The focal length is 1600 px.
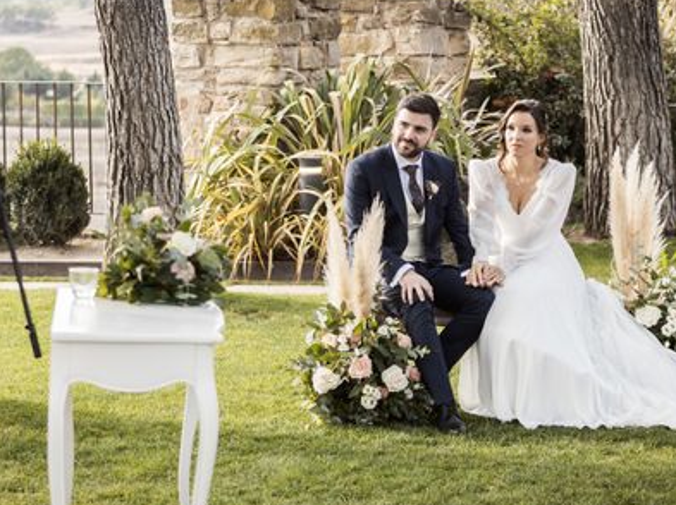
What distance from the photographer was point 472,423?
21.4 ft

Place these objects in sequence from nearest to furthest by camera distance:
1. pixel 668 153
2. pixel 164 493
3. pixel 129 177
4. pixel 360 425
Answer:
1. pixel 164 493
2. pixel 360 425
3. pixel 129 177
4. pixel 668 153

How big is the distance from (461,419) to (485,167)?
3.68 feet

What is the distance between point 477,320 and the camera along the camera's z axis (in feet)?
21.9

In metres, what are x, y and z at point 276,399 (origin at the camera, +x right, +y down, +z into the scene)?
(-0.27, 0.65, 7.03)

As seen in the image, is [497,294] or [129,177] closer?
[497,294]

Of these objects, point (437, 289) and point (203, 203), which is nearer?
point (437, 289)

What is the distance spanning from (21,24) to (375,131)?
20.5 m

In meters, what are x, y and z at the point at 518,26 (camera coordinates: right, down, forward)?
(1.61, -2.02, 14.26)

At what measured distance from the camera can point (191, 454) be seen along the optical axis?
225 inches

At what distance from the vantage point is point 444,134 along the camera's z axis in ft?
35.3

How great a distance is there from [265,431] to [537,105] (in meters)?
1.83

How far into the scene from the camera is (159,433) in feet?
20.9

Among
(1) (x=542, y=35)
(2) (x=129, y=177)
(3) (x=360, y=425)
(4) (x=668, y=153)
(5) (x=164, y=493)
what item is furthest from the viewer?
(1) (x=542, y=35)

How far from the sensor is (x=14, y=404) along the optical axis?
271 inches

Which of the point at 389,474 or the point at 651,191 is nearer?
the point at 389,474

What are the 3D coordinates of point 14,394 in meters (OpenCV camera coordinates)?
(-1.45, 0.64, 7.13)

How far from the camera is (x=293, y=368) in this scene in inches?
284

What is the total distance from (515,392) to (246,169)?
14.2 ft

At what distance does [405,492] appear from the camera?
18.0 ft

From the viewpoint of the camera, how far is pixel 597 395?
655cm

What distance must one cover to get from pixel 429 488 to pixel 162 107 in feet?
14.8

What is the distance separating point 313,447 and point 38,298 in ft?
13.1
